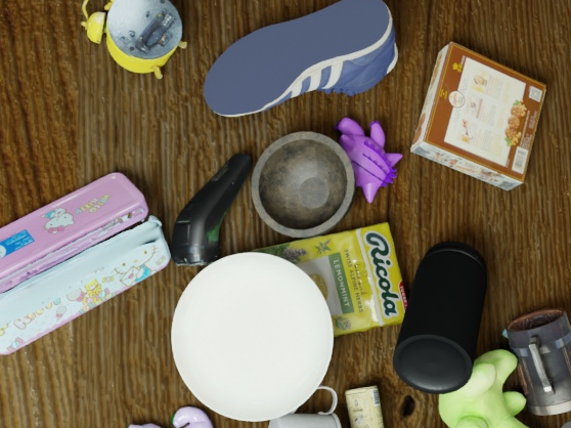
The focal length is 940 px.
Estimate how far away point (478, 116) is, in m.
1.169
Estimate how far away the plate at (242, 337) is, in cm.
102.8
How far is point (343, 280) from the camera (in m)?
1.065
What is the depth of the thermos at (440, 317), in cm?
107.4
